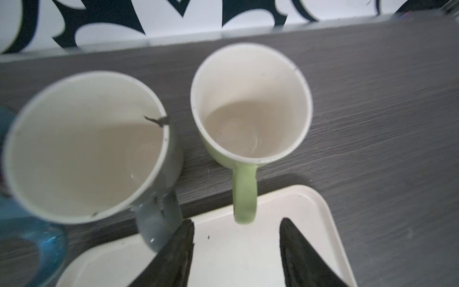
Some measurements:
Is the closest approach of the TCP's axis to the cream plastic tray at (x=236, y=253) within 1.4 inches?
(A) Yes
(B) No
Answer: B
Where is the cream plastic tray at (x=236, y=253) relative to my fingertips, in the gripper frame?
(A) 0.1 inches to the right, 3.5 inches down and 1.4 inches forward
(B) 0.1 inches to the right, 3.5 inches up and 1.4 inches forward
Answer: A
